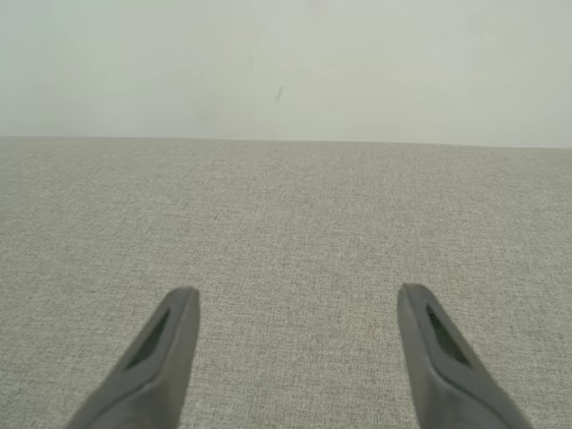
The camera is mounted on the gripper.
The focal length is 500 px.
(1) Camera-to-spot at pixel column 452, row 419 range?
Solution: 7.5 centimeters
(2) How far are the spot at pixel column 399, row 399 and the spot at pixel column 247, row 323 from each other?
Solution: 7.9 centimeters
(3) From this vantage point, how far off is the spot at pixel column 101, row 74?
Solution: 65.6 centimeters
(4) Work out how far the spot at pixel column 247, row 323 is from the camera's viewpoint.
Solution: 23.2 centimeters
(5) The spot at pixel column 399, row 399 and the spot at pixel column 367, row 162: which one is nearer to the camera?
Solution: the spot at pixel column 399, row 399
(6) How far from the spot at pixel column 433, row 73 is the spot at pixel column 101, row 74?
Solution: 40.1 centimeters
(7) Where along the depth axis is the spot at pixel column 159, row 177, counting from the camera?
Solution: 38.1 centimeters
